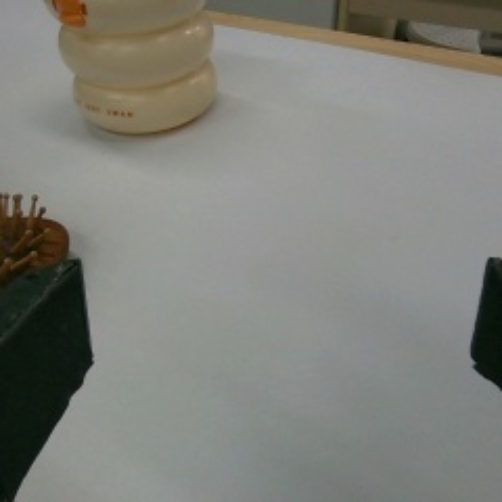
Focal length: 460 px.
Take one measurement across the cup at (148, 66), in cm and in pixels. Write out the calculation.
Real size ≈ 9.5 cm
Edges: (70, 66), (214, 66)
Apparent size = 214 - 70 = 144 px
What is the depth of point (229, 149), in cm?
29.3
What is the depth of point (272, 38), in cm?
43.5
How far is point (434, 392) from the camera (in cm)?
16.5
